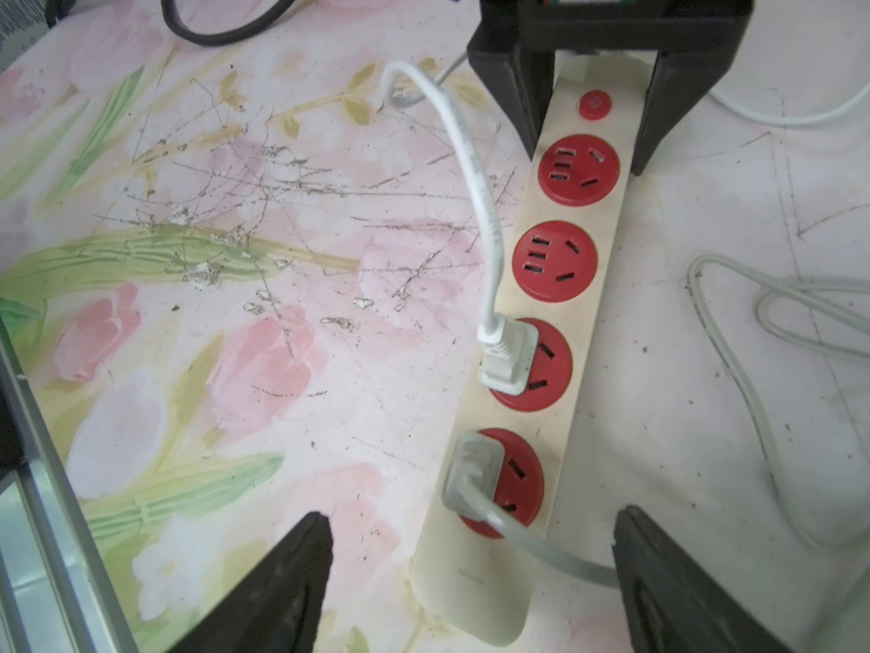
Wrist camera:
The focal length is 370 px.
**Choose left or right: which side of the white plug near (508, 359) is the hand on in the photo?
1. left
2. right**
1. left

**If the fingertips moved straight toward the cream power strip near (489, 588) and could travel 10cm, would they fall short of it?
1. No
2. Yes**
1. No

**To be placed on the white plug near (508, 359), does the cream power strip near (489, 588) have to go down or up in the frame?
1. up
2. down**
1. up

